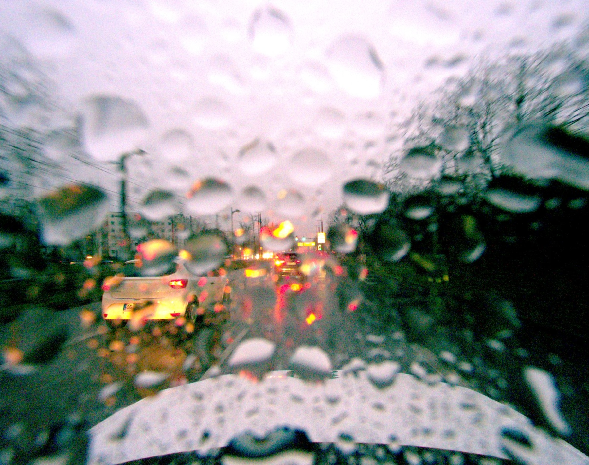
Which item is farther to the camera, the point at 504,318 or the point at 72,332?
the point at 504,318

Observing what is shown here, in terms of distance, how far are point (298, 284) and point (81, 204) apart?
78.6 ft

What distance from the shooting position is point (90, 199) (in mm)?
29840

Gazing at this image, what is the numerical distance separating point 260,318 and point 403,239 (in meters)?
30.4

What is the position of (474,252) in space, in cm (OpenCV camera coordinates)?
(1003, 112, 1712)

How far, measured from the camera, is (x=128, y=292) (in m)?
5.59

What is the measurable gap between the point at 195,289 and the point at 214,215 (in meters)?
23.5

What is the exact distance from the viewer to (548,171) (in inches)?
735

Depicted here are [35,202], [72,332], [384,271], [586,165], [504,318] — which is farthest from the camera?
[384,271]

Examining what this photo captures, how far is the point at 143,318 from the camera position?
5.54 meters

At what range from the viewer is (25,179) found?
9.90 metres

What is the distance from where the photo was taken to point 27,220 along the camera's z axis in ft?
32.2

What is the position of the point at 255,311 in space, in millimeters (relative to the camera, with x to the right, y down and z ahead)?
(-982, 2010, 8111)

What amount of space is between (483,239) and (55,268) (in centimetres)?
4783

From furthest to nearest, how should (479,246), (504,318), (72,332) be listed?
(479,246), (504,318), (72,332)

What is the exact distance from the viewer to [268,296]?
16.8 metres

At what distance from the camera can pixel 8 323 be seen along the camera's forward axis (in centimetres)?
753

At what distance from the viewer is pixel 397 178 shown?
19.9 meters

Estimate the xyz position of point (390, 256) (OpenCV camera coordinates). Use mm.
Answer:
(9677, 2372, 31192)

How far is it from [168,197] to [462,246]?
2007 centimetres

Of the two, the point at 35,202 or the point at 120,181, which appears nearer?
the point at 35,202

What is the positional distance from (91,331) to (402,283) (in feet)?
43.5

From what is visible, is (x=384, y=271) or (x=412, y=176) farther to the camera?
(x=384, y=271)
